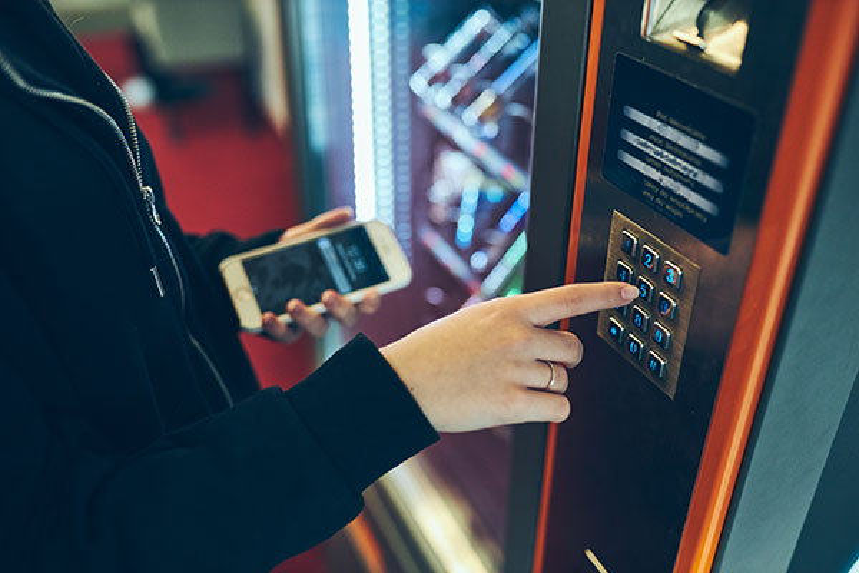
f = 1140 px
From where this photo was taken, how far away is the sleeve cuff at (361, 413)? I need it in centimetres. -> The depth is 61.2 centimetres.
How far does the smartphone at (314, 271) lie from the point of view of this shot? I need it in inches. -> Somewhere near 35.4 inches.
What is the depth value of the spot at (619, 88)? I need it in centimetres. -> Looks like 57.2 centimetres.
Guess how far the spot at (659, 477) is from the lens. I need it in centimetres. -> It's roughly 61.0 centimetres from the lens.
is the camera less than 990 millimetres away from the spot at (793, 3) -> yep
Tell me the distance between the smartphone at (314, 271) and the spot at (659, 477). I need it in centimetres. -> That's roughly 37.7 centimetres.
